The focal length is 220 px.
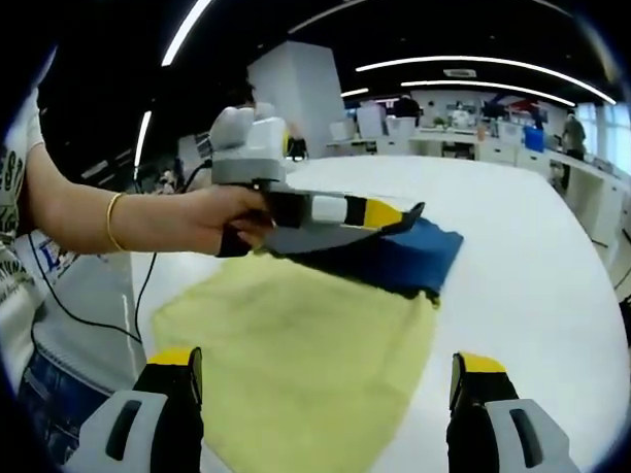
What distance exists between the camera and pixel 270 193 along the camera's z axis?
0.172m

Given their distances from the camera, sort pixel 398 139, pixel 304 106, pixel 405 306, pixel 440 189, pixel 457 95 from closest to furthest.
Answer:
pixel 405 306 → pixel 440 189 → pixel 398 139 → pixel 304 106 → pixel 457 95

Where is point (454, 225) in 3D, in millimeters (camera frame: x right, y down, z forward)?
(246, -24, 335)

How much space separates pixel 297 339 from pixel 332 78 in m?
4.085

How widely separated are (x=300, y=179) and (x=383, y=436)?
876 mm

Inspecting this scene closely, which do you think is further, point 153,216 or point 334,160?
point 334,160

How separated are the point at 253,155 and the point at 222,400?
223 millimetres

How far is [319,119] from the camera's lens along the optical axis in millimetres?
3056

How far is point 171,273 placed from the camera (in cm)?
39.4

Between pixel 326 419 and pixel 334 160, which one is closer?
pixel 326 419

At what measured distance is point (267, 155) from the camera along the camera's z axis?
0.178 m

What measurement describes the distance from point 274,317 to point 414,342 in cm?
15.4

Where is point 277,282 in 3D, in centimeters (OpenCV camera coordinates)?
(-5.2, 6.4, 29.5)

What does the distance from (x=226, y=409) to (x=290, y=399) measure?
62 millimetres

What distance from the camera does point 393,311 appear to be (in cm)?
20.8

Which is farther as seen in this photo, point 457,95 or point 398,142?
point 457,95

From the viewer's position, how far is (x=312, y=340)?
197 mm

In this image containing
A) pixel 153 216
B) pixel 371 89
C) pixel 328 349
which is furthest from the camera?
pixel 371 89

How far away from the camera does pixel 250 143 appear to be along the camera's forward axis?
178mm

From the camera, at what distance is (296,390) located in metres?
0.151

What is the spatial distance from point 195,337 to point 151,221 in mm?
158

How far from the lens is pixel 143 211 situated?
0.478 feet

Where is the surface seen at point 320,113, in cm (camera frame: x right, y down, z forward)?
(5.9, -192.7, 305.0)
